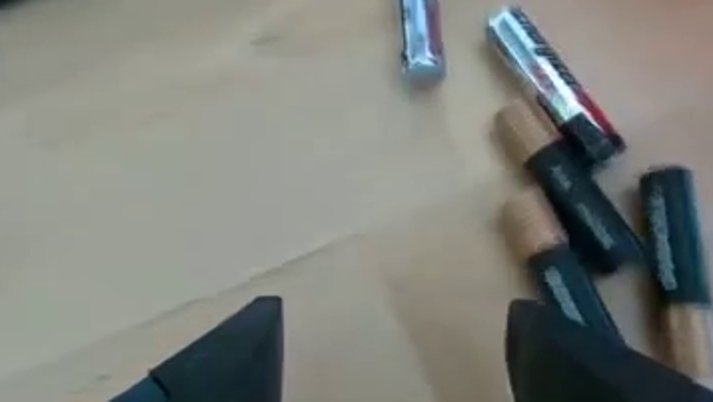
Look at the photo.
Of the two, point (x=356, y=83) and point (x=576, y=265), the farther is point (x=356, y=83).
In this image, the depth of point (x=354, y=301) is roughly 14.0 centimetres.
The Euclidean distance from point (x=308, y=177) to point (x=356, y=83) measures 2.7 centimetres.
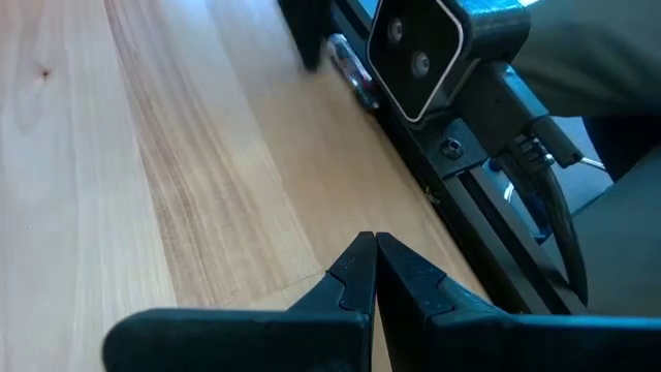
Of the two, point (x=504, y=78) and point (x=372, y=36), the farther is point (x=372, y=36).
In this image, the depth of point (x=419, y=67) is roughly 11.4 centimetres.
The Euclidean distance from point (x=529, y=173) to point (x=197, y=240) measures 10.9 centimetres.
